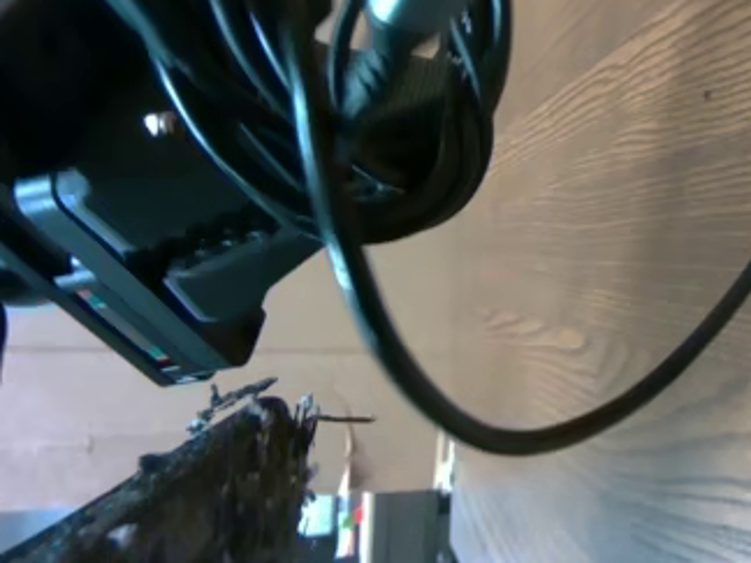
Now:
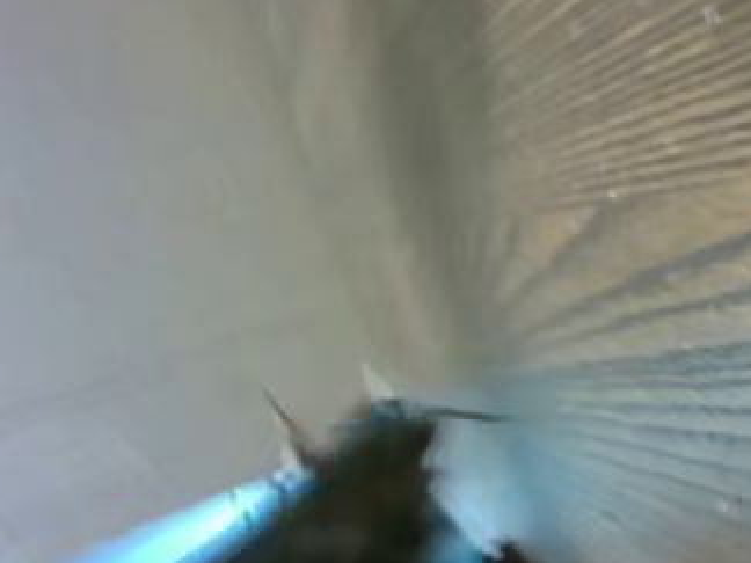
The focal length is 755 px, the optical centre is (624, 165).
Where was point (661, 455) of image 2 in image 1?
out of view
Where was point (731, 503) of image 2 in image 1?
out of view
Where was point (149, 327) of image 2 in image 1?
[274, 305]
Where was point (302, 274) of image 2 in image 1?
[419, 305]
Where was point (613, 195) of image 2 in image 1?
out of view
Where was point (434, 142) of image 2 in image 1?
[666, 263]
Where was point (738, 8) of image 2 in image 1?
out of view
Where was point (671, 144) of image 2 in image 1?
out of view
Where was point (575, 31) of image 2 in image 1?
out of view
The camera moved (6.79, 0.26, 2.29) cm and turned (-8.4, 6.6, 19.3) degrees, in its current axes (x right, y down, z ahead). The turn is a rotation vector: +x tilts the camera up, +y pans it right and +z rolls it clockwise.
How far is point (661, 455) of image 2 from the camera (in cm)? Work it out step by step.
Match in image 1: out of view, so can't triangulate
Depth by eye ≈ 21.0 cm
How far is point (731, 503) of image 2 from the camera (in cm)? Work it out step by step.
Match in image 1: out of view, so can't triangulate
Depth by eye ≈ 18.3 cm
